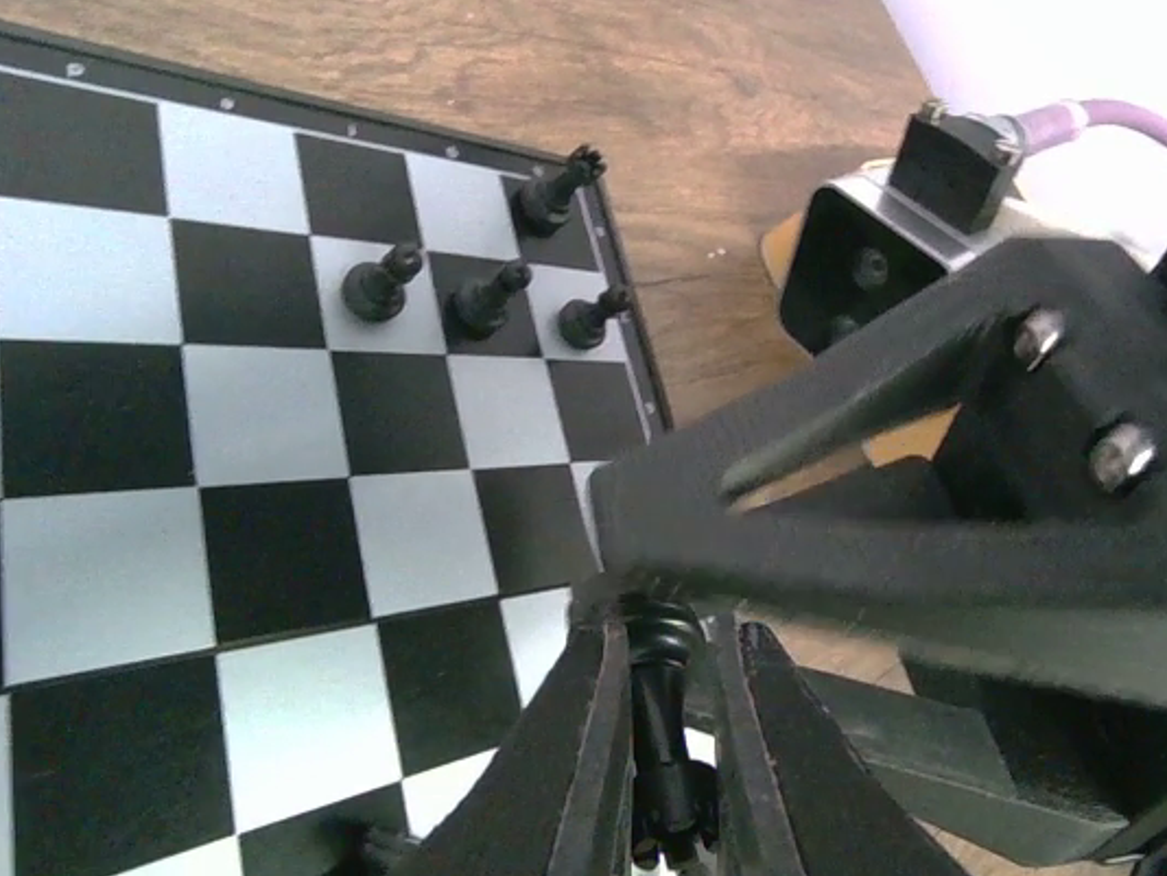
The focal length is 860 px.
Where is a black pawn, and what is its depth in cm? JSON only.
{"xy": [370, 291], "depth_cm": 20.8}
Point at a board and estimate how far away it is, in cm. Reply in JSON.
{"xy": [278, 538], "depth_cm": 17.7}
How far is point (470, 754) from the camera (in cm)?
18.4
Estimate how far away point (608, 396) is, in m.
0.258
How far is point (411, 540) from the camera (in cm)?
19.6
